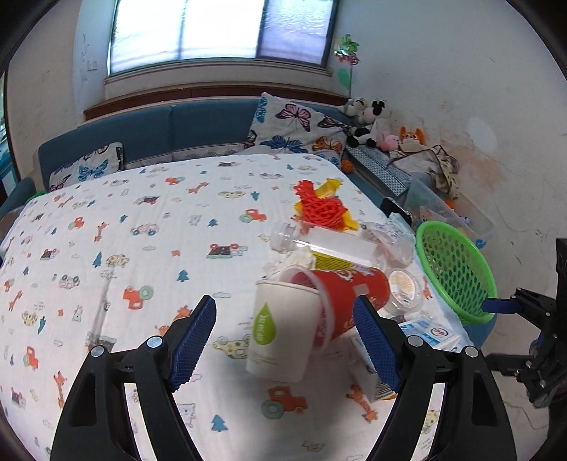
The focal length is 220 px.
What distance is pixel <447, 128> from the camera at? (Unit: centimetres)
79.6 cm
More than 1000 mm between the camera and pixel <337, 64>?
yes
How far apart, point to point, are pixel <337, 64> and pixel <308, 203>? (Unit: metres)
1.987 m
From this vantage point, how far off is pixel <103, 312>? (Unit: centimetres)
19.7 cm
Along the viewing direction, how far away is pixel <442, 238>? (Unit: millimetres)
452 mm
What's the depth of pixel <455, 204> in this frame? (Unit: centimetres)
84.4 cm
